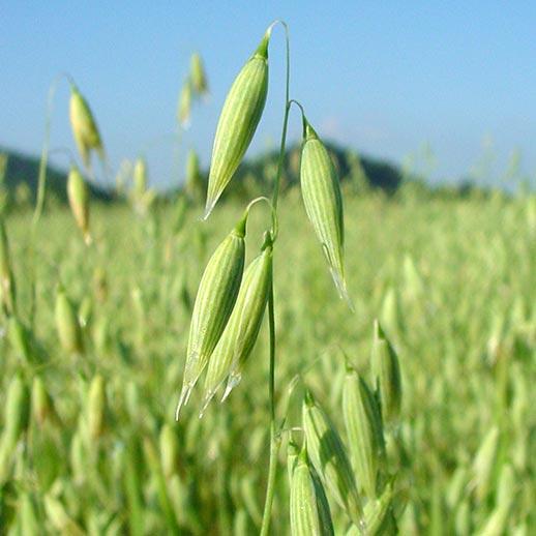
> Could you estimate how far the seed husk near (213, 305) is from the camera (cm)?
16.0
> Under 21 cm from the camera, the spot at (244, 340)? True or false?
True.
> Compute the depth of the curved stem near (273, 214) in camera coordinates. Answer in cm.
15.7
